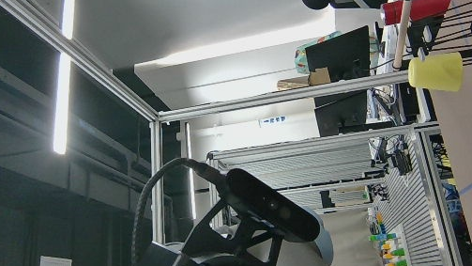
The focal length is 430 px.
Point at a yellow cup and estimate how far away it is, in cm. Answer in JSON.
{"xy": [439, 72], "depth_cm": 81.2}
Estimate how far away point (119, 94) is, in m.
1.317
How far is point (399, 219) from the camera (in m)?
2.616
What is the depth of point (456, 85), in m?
0.814
